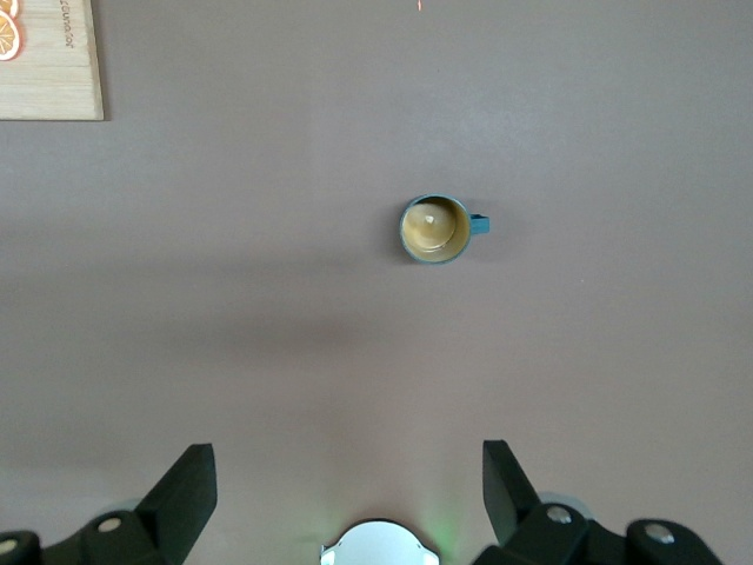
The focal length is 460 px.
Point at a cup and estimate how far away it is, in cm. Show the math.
Location: (438, 228)
Edges: (406, 251), (463, 205)
Size in the image = sqrt((463 - 406)^2 + (251 - 205)^2) = 73 px
True size ≈ 9.4 cm
Distance = focal length * true size / size in the image = 460 * 9.4 / 73 = 59.2 cm
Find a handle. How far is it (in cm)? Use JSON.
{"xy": [479, 223], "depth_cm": 58.7}
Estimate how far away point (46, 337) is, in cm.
67.9
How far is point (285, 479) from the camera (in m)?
0.713
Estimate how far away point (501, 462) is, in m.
0.133
